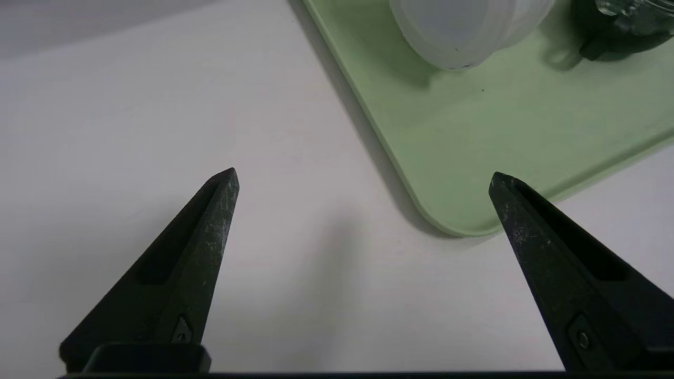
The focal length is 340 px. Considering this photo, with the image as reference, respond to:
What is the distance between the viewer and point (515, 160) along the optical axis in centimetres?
21.9

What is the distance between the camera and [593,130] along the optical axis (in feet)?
0.761

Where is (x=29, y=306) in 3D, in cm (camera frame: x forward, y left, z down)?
(16.9, 15.4, 5.8)

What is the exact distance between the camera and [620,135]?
23.3 centimetres

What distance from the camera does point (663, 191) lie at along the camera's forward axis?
224 millimetres

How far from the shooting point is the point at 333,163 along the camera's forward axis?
209 millimetres

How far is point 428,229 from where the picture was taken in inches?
7.93

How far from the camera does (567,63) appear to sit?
0.248 metres

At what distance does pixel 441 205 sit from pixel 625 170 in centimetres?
13.6

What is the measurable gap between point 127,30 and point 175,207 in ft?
0.432

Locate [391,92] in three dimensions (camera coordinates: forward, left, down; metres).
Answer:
(0.226, -0.037, -0.066)

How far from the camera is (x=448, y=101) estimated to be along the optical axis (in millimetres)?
228

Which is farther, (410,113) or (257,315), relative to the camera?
(410,113)

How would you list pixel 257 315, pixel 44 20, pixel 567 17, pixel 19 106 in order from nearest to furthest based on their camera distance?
pixel 257 315, pixel 19 106, pixel 44 20, pixel 567 17

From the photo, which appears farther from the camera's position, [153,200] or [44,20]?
[44,20]

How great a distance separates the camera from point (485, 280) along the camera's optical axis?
194 mm

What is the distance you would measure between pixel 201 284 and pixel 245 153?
0.418 ft

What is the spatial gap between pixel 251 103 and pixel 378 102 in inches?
3.23

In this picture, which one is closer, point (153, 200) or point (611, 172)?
point (153, 200)

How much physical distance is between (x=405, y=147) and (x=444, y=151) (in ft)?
0.083

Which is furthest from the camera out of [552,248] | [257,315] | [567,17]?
[567,17]

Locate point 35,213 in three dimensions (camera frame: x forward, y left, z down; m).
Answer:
(0.183, 0.164, 0.012)

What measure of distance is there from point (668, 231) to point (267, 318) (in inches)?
10.04
